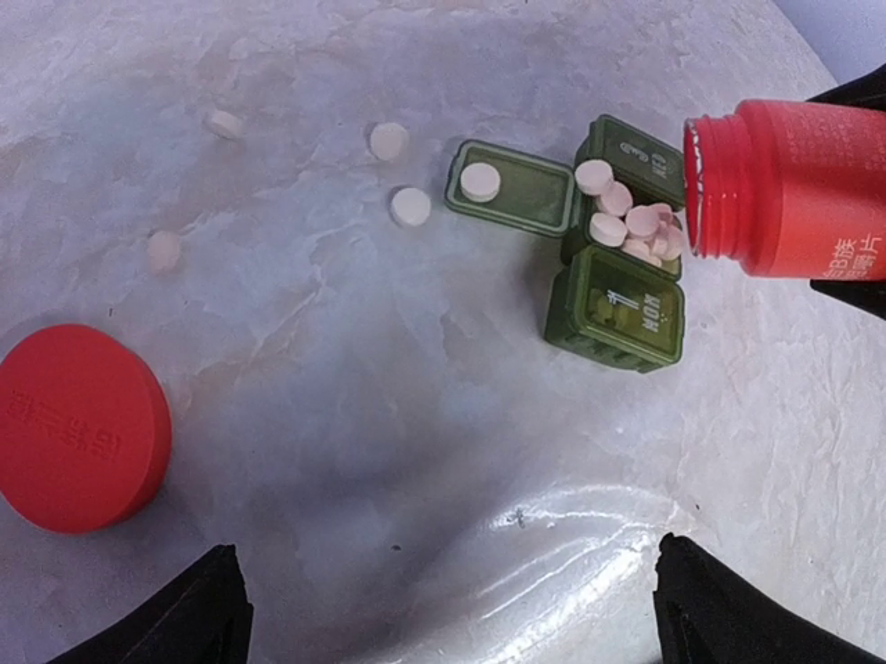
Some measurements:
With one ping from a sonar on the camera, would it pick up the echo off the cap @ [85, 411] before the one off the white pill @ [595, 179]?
yes

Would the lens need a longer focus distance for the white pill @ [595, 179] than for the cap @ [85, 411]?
yes

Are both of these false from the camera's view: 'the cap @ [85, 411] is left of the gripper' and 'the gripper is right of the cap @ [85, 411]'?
no

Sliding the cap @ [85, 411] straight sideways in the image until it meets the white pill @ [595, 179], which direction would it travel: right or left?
right

